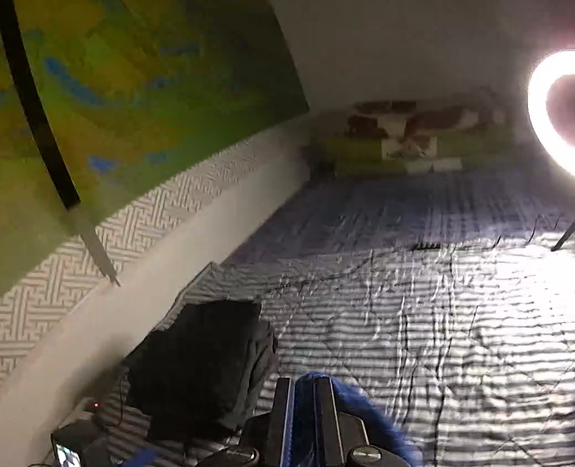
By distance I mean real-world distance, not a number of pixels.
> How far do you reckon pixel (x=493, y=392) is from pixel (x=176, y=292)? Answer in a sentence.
It comes to 88 centimeters.
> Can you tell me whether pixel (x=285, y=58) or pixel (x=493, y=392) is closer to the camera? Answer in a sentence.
Pixel (x=493, y=392) sits closer.
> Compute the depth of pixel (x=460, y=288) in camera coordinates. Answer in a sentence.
The camera is 62 centimeters from pixel (x=460, y=288).
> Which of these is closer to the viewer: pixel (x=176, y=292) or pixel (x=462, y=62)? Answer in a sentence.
Pixel (x=176, y=292) is closest.
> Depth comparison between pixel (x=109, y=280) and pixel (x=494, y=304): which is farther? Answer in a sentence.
Pixel (x=109, y=280) is further.
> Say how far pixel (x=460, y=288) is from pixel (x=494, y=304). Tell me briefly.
Around 9 centimeters, point to point.
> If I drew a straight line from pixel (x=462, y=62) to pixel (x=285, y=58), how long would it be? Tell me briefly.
About 89 centimeters.
